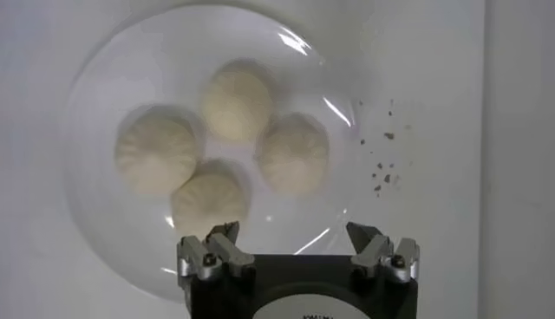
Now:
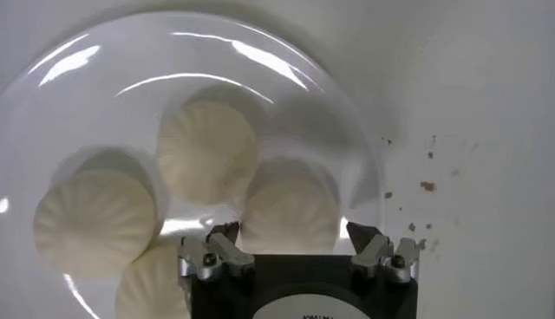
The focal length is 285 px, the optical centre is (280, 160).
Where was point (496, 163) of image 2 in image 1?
[437, 119]
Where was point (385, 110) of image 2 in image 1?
[358, 80]
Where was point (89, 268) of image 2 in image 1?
[157, 182]
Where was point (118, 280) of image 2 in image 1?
[168, 203]
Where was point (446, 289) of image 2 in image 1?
[406, 212]
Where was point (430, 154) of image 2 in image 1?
[390, 113]
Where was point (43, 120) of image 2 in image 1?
[114, 81]
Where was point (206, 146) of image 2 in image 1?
[239, 95]
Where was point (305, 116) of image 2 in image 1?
[302, 82]
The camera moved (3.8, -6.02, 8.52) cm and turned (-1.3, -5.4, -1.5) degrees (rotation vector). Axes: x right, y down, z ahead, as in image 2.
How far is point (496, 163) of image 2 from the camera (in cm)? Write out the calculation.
Match in image 1: (437, 119)
Lens distortion: small
With the camera's turn undone = (437, 119) rotated by (1.3, 5.4, 1.5) degrees = (476, 114)
Disparity in y = 114 - 163 = -49 px
Pixels from centre = 114 - 160 = -46 px
Depth = (focal length * move down - pixels from centre * move ahead) / disparity = (285 * (-6.02) - (-46) * 8.52) / (-49) = (-1715.7 - (-391.92)) / (-49) = -1323.78 / (-49) = 27.0 cm
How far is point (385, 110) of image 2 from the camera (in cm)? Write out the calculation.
Match in image 1: (358, 80)
Lens distortion: small
With the camera's turn undone = (358, 80) rotated by (1.3, 5.4, 1.5) degrees = (391, 73)
Disparity in y = 73 - 110 = -37 px
Pixels from centre = 73 - 160 = -87 px
Depth = (focal length * move down - pixels from centre * move ahead) / disparity = (285 * (-6.02) - (-87) * 8.52) / (-37) = (-1715.7 - (-741.24)) / (-37) = -974.46 / (-37) = 26.3 cm
